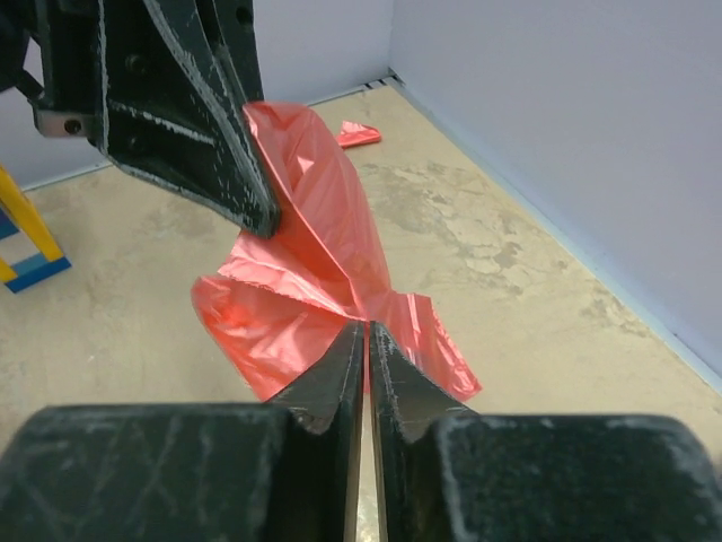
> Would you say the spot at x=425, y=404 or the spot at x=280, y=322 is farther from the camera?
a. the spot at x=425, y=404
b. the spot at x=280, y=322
b
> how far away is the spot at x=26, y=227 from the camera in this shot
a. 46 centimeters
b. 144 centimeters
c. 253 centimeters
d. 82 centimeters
a
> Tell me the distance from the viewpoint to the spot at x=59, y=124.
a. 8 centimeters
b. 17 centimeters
b
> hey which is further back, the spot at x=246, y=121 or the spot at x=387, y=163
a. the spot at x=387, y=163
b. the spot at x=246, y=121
a
